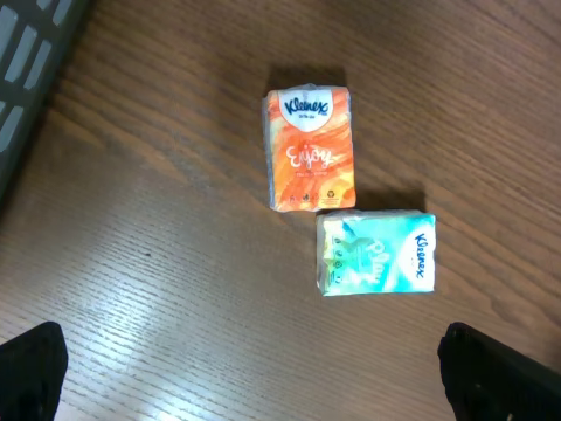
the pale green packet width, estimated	51 mm
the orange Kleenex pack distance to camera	230 mm
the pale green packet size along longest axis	73 mm
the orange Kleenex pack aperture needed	53 mm
